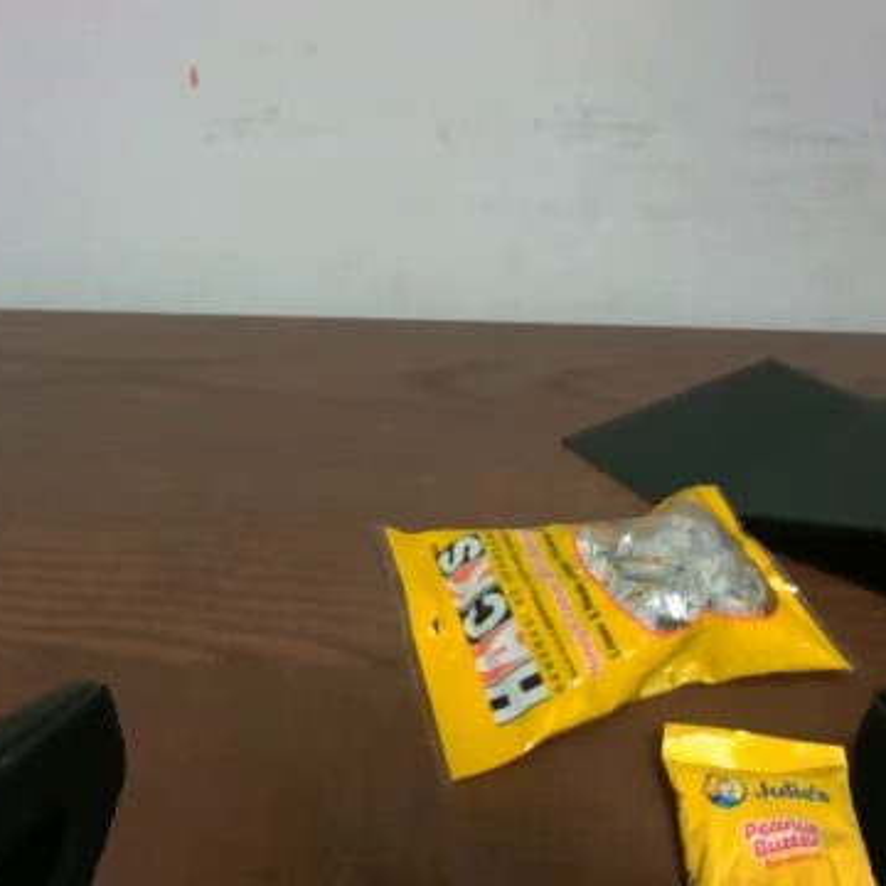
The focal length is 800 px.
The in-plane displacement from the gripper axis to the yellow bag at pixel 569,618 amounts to 3.3 cm to the right and 11.9 cm down.
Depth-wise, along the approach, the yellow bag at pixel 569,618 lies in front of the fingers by 17.0 cm.
